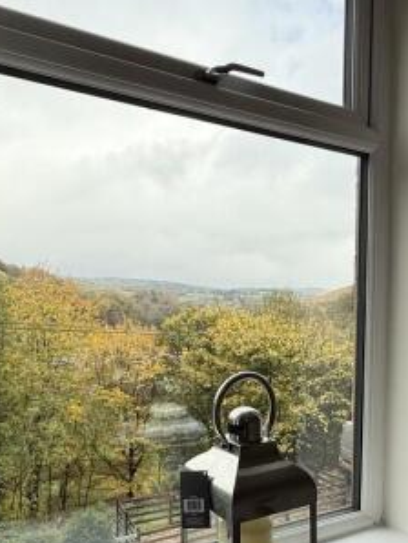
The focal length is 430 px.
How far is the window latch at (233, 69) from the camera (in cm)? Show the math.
Edges: (201, 75), (263, 70)
Actual span ≈ 13.8 cm
Apparent span = √((263 − 201)² + (75 − 70)²) = 62 px
Depth = focal length × actual span ÷ apparent span = 430 × 13.8 ÷ 62 = 95.7 cm
